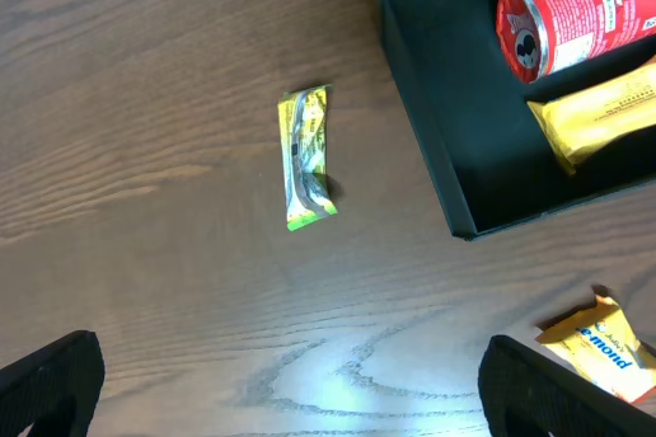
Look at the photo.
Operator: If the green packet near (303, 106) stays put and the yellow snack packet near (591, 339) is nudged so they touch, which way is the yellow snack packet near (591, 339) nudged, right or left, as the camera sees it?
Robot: left
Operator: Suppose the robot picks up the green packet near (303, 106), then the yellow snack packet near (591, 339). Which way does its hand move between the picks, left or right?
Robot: right
